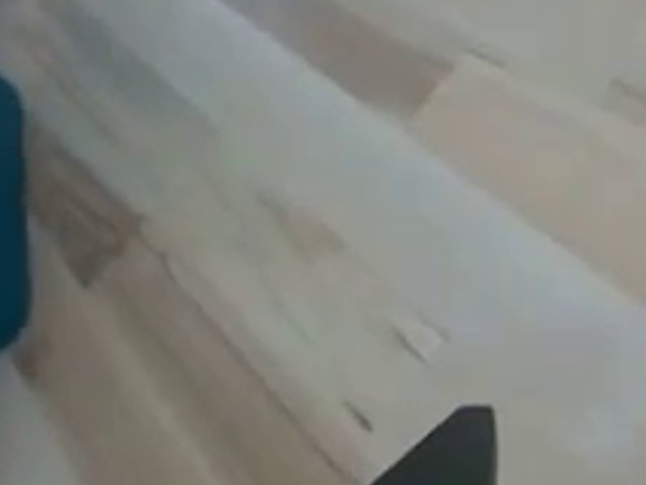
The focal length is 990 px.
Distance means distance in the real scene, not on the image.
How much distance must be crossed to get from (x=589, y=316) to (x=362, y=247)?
0.10 metres

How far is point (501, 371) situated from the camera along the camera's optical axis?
289 millimetres

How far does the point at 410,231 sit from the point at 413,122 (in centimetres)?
4.6

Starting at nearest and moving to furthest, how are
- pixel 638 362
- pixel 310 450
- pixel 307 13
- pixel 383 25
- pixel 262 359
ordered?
1. pixel 638 362
2. pixel 310 450
3. pixel 262 359
4. pixel 383 25
5. pixel 307 13

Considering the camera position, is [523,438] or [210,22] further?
[210,22]

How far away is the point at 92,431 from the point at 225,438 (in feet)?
0.23

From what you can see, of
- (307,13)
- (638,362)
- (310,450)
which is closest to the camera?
(638,362)

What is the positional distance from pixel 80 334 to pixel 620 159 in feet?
0.77

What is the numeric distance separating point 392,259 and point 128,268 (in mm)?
133

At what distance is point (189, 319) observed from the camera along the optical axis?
38.4cm

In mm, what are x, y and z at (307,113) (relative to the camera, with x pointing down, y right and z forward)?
(-51, -4, 397)

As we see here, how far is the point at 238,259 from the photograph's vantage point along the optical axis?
1.258 feet

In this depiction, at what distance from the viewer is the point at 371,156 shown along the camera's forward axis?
36.4 centimetres

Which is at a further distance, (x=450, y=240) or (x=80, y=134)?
(x=80, y=134)

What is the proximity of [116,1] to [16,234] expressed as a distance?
0.453 ft

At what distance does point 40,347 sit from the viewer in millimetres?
433

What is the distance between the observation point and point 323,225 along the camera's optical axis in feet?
1.19

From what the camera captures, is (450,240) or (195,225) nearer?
(450,240)

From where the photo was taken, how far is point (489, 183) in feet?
1.06

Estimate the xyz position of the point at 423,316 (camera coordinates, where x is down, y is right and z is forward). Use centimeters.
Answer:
(2.4, 3.3, 31.6)

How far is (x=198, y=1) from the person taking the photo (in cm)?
48.2

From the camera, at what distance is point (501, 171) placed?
32.3cm

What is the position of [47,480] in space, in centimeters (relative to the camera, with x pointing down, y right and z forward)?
(9.1, -10.2, 39.2)
